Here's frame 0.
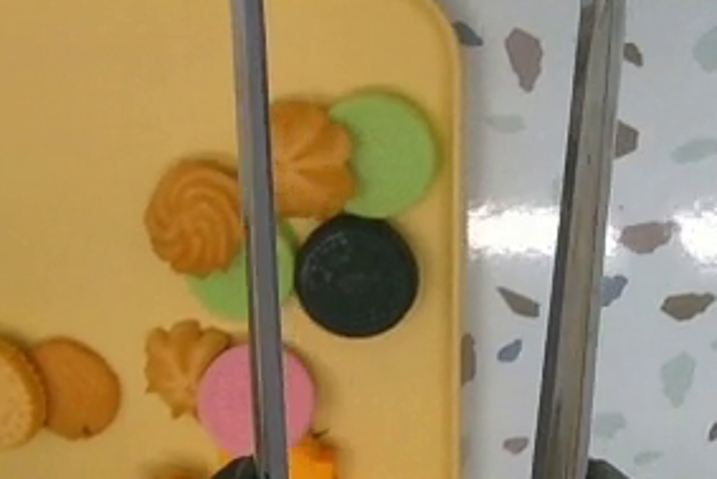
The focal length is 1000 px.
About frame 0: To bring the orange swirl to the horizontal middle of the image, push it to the right.
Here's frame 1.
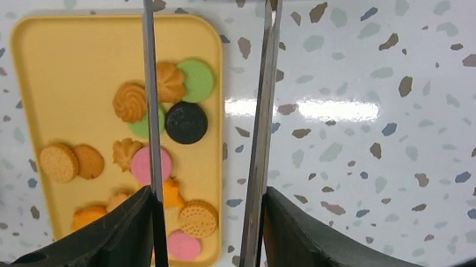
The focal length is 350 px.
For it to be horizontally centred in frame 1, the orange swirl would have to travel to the right.
